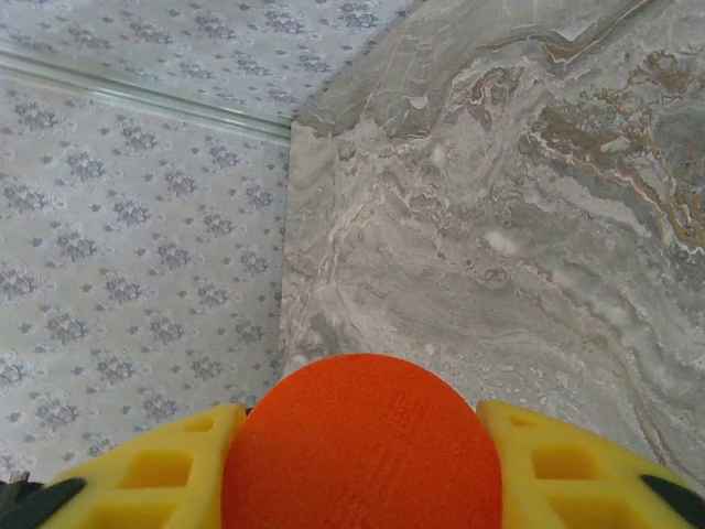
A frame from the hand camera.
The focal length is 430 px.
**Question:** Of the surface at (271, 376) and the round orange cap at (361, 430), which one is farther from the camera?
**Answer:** the surface at (271, 376)

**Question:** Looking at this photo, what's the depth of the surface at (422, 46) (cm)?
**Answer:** 42.2 cm

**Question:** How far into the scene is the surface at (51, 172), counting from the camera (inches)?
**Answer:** 23.5 in

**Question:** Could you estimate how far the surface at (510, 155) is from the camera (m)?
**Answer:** 0.316 m

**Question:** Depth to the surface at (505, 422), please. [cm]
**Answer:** 7.9 cm

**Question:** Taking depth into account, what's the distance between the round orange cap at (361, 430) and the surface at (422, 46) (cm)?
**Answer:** 43.0 cm

